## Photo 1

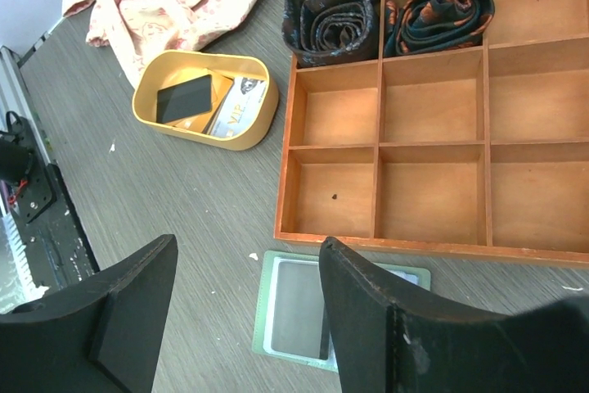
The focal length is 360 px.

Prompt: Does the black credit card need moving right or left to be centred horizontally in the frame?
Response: Right

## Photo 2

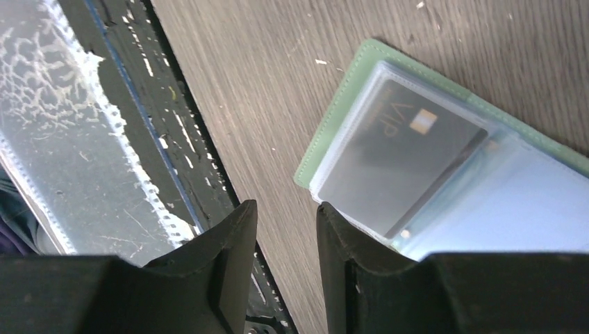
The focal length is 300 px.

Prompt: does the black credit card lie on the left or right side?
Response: Right

